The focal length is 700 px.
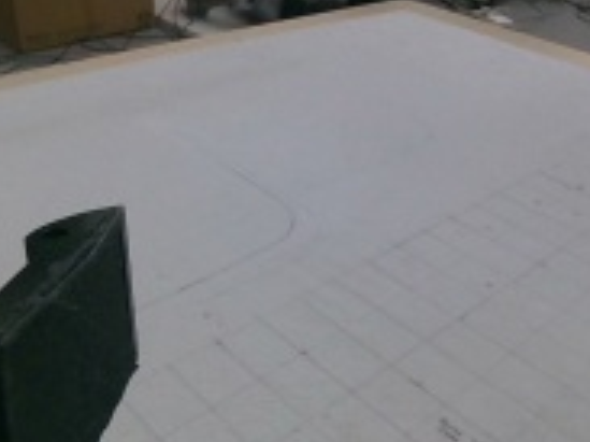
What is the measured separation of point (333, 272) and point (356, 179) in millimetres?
84

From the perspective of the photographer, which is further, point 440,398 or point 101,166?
point 101,166

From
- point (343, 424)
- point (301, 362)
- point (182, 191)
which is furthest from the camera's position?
point (182, 191)

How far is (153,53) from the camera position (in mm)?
542

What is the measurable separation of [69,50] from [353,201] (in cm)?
220.1

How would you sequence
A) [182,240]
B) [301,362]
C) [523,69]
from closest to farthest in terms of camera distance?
[301,362], [182,240], [523,69]

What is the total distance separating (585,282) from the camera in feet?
0.966

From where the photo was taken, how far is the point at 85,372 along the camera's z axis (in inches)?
3.33

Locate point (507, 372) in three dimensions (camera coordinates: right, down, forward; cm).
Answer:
(7.5, 5.4, 24.5)

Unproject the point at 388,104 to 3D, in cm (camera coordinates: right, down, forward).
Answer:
(6.1, -7.5, 45.0)

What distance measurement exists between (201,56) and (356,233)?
24.7 cm

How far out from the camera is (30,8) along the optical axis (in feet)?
7.392

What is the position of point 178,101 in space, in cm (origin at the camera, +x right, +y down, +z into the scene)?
(-7.1, -7.3, 43.2)

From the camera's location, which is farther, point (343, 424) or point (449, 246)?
point (449, 246)

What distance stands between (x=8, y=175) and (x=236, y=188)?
0.110m

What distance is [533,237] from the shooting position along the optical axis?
32.3cm

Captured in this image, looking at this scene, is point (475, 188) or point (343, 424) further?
point (475, 188)

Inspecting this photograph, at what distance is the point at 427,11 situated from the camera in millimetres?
667

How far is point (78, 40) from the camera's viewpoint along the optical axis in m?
2.409

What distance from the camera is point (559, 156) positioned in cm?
40.0

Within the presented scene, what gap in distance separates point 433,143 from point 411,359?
0.186m

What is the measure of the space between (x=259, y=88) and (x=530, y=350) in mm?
266

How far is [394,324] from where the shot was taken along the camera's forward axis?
0.265 m
